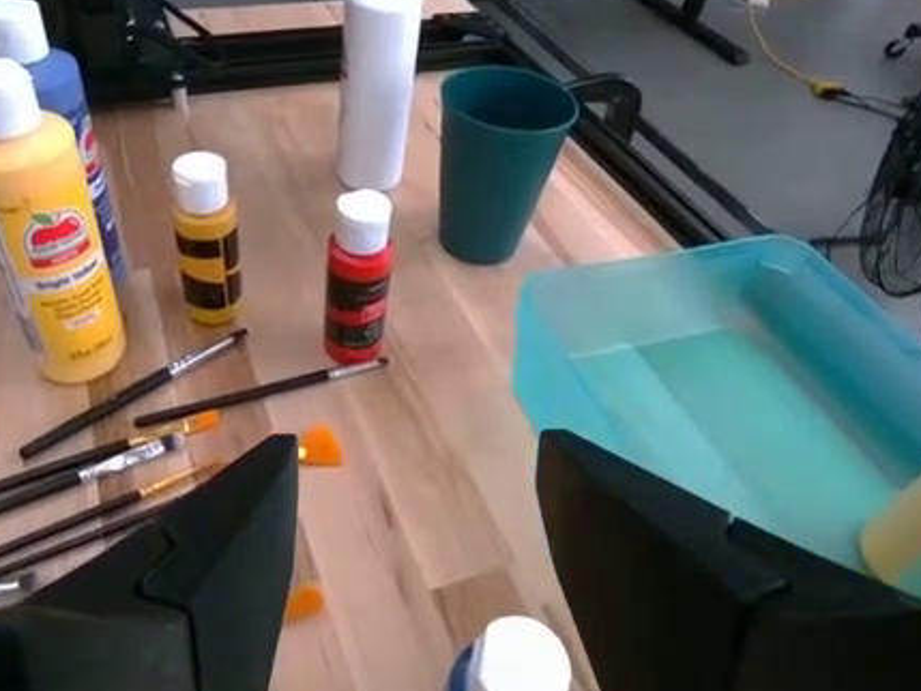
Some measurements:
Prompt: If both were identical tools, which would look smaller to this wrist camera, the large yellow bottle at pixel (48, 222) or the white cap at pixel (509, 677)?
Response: the large yellow bottle

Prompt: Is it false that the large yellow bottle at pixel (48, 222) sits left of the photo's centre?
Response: no

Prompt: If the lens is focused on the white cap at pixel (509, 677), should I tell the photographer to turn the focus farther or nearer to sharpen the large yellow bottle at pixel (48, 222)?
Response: farther

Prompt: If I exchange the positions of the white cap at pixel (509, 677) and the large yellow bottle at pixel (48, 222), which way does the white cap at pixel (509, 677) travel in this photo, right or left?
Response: left

